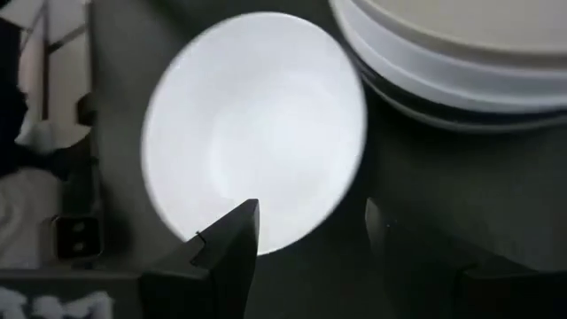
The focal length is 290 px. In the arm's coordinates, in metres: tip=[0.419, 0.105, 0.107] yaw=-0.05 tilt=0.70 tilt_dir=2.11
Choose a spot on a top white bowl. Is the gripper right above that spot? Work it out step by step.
Top white bowl: pixel (254, 134)
Going straight down, the gripper lands at: (365, 215)
Offset right in the picture ≈ -0.078 m
Offset up in the picture ≈ 0.064 m
Picture right, in the arm's axes = (cos(yaw), sin(yaw)) = (cos(-0.05), sin(-0.05)) = (0.999, -0.050)
Picture up, in the arm's axes = (-sin(yaw), cos(yaw)) = (0.050, 0.999)
Move = offset right * picture right + offset up * picture up = -0.078 * (0.999, -0.050) + 0.064 * (0.050, 0.999) = (-0.075, 0.068) m
New position = tip + move = (0.419, 0.105) + (-0.075, 0.068) = (0.344, 0.173) m
Length of the move = sqrt((-0.075)^2 + 0.068^2) = 0.101 m
Lined up (within 0.02 m)? 0.101 >= 0.02, so no
